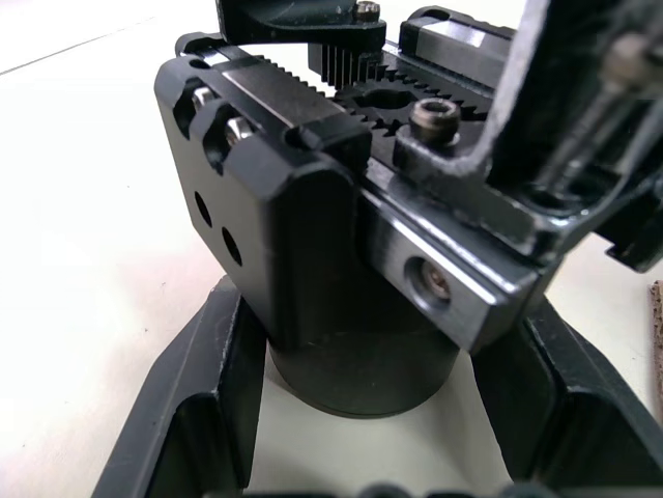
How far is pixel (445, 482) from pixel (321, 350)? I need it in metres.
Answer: Approximately 0.040m
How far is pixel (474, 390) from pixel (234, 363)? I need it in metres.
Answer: Approximately 0.059m
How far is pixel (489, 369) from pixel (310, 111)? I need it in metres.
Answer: Approximately 0.057m
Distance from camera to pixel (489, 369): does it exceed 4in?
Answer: Nope
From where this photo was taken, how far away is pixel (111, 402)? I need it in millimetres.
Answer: Approximately 90mm
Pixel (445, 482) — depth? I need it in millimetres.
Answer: Approximately 83mm
